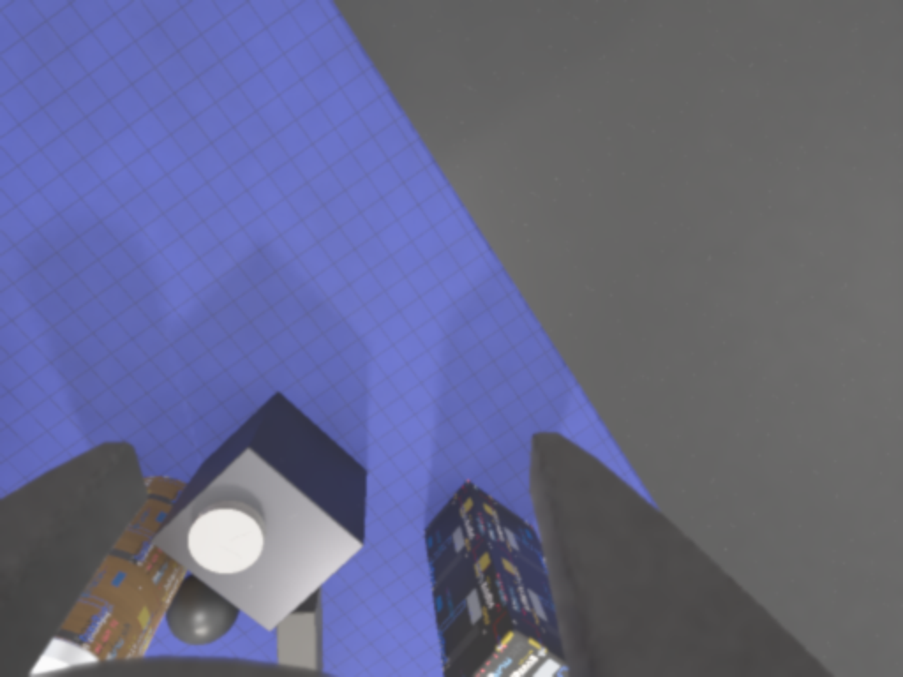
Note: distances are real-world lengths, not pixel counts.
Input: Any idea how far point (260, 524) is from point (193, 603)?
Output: About 10.2 centimetres.
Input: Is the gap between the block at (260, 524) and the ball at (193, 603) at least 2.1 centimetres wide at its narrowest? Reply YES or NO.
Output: YES.
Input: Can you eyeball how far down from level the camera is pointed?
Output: About 75°.
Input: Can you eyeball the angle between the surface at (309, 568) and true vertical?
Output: About 90°.
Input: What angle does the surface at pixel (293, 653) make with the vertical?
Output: About 90°.
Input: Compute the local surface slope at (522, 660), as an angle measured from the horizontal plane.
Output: About 0°.
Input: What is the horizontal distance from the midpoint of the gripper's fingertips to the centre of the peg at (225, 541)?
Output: About 11.1 centimetres.
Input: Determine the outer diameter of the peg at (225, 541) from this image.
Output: About 3.1 centimetres.
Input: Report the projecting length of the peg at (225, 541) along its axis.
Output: About 0.8 centimetres.
